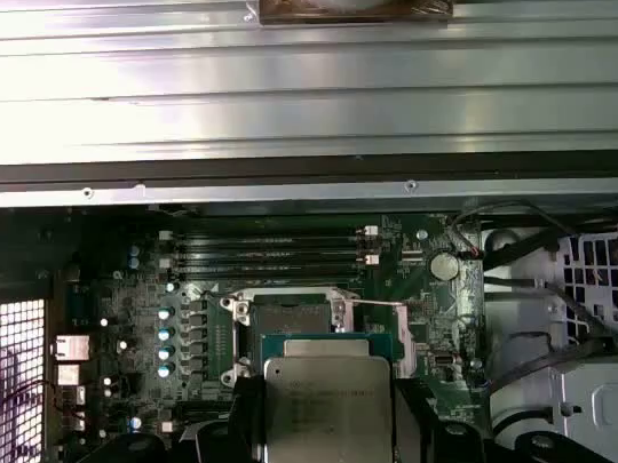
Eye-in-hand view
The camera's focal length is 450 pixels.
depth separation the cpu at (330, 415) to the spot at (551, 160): 3.7 cm
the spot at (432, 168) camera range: 19.0 cm
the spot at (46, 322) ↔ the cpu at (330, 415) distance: 23.3 cm
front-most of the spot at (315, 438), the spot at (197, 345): the spot at (315, 438)
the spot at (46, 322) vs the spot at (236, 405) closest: the spot at (236, 405)
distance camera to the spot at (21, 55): 37.1 cm
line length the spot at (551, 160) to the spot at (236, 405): 15.9 cm
